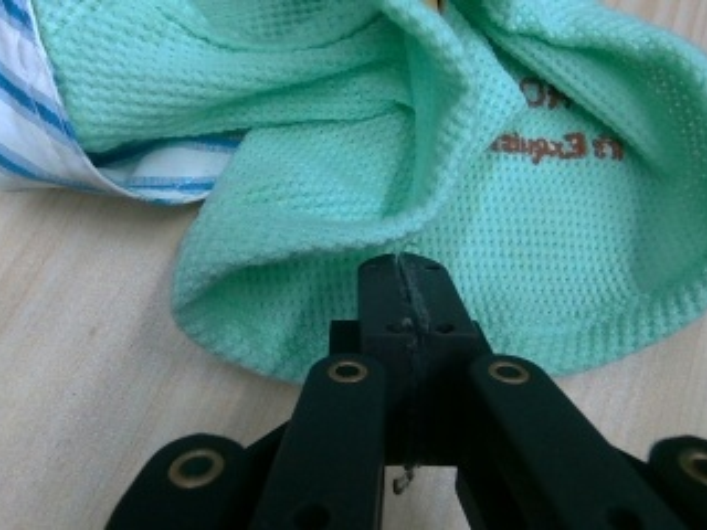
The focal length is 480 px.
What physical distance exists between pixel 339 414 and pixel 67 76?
88mm

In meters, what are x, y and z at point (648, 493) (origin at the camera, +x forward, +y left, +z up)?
(0.048, -0.030, -0.023)

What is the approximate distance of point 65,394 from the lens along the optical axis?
0.340 ft

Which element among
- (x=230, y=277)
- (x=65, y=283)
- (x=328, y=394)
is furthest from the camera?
(x=65, y=283)

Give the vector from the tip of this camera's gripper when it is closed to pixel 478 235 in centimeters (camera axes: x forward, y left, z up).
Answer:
(0.9, -2.2, 1.5)

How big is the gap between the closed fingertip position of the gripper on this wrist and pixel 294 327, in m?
0.030

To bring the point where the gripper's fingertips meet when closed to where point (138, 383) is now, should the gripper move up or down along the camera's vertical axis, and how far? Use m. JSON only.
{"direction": "down", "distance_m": 0.019}

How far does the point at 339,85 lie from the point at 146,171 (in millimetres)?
52

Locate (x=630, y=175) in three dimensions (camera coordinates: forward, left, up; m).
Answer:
(0.130, -0.076, 0.024)

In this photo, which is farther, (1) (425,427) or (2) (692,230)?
(2) (692,230)

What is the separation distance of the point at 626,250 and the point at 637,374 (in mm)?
32

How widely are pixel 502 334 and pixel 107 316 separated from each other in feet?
0.304

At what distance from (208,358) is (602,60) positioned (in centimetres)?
12.3

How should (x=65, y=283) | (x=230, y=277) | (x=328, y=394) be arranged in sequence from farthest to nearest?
(x=65, y=283) > (x=230, y=277) > (x=328, y=394)

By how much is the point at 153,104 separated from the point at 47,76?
0.020 metres

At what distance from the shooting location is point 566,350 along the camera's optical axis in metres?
0.117

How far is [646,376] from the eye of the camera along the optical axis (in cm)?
11.9

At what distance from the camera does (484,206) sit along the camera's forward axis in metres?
0.124

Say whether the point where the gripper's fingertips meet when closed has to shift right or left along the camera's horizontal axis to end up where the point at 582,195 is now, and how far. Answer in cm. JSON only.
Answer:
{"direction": "right", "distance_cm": 5.1}

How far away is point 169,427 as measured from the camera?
0.342ft

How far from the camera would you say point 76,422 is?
0.102 meters

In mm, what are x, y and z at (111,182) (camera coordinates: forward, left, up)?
(102, 52, 18)

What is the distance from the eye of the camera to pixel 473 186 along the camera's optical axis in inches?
4.92

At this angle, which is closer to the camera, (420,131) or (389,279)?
(389,279)

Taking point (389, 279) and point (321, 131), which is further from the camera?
point (321, 131)

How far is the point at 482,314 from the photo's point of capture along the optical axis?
0.116 m

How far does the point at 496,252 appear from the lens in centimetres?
12.1
